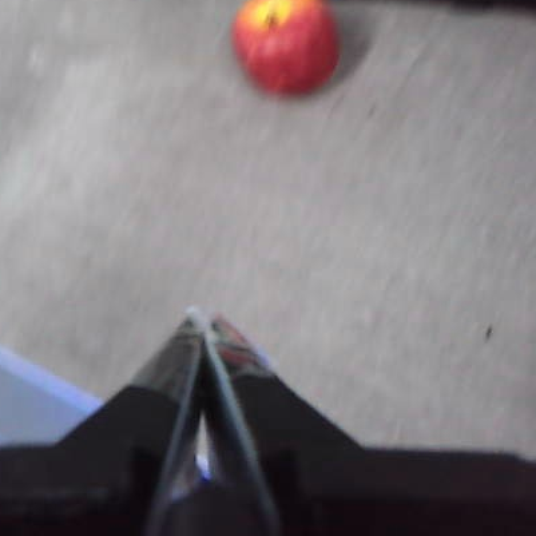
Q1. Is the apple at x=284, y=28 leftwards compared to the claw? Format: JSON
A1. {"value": false}

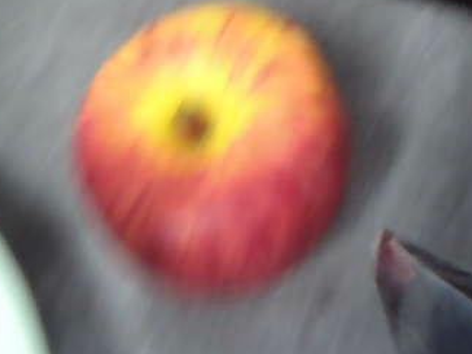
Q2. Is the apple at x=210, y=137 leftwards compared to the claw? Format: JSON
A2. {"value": false}

